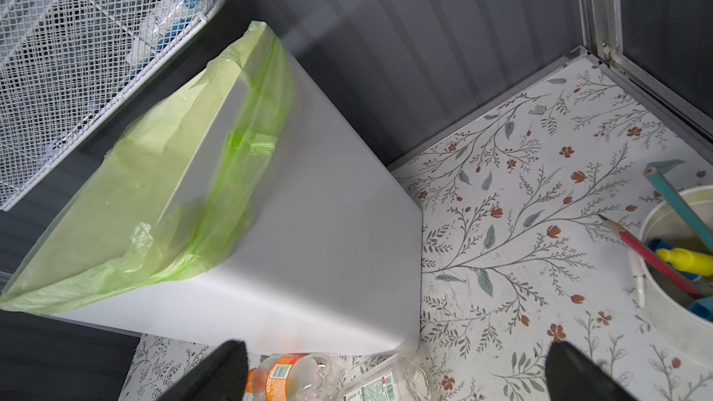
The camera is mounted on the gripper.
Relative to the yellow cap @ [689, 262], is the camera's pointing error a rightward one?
No

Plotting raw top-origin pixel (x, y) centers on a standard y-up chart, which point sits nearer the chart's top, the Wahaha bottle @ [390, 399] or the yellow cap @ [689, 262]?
The Wahaha bottle

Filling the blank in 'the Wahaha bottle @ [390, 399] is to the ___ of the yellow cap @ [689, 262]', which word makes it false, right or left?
Right

